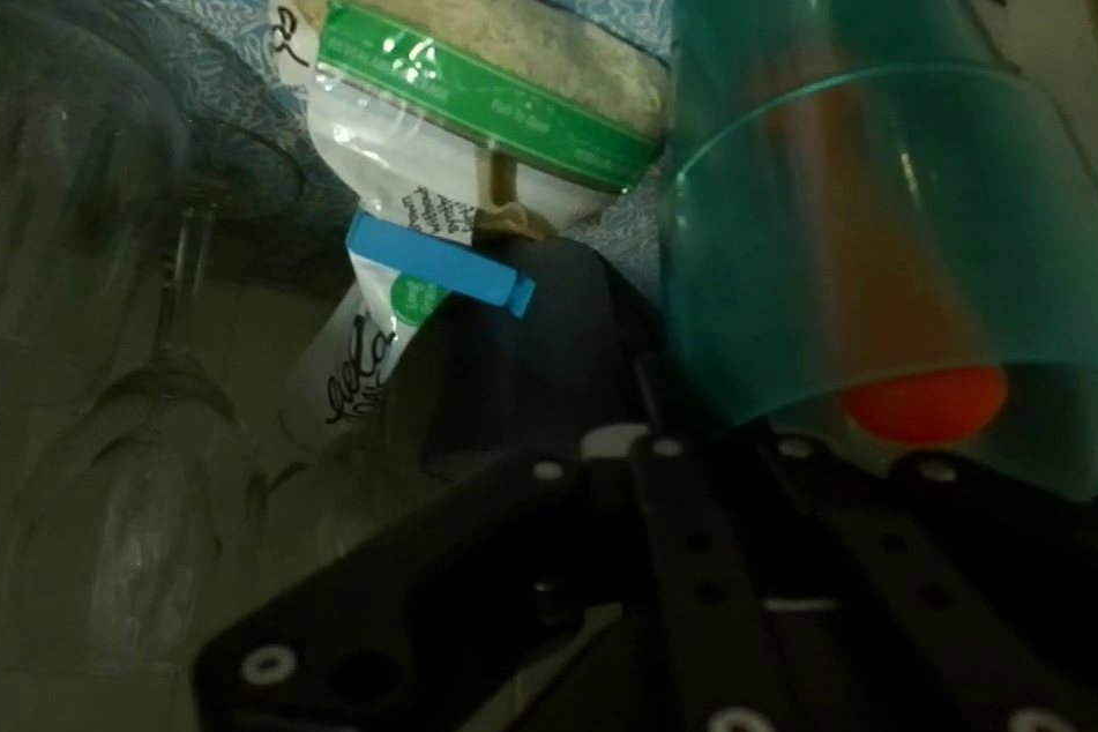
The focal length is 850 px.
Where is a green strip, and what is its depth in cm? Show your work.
Pixel: (479, 99)
Edges: (325, 26), (640, 176)
Apparent size = √((640 - 325)² + (176 - 26)²) = 349 px
Real size ≈ 9.9 cm
Depth = focal length · real size / apparent size = 850 · 9.9 / 349 = 24.1 cm
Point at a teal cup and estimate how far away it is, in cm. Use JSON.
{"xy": [911, 313], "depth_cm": 12.6}
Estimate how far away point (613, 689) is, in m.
0.084
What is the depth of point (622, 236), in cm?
37.4
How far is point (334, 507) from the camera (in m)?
0.389
